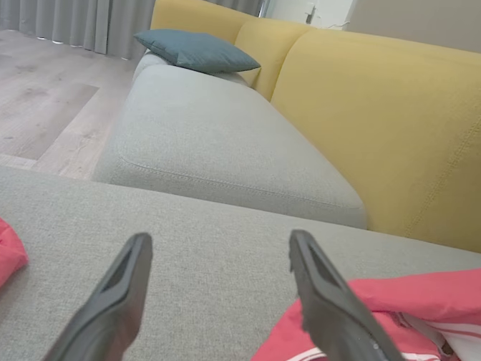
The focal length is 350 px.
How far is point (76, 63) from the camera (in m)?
2.69
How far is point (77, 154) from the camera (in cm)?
133.4
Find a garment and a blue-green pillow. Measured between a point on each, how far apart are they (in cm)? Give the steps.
Garment: at (467, 306), depth: about 24.8 cm
Blue-green pillow: at (194, 51), depth: about 160.3 cm
Offset across the image: about 86.4 cm
Depth offset = 160.3 - 24.8 = 135.5 cm
Distance = sqrt(offset across the image^2 + depth offset^2) = sqrt(86.4^2 + 135.5^2) = 160.7 cm
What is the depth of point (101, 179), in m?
0.64
